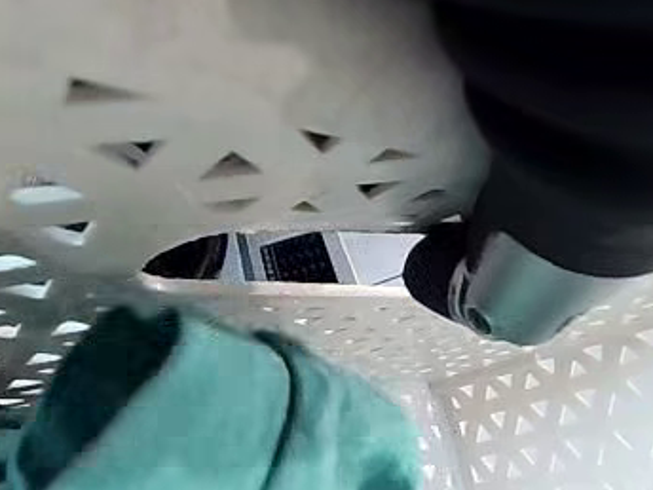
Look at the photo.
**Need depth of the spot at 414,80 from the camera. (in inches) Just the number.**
2.8

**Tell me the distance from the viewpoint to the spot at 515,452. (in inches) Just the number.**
9.8

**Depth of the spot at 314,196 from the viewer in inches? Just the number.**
3.6

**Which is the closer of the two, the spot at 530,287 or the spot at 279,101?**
spot at 279,101

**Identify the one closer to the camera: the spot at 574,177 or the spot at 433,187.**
spot at 574,177

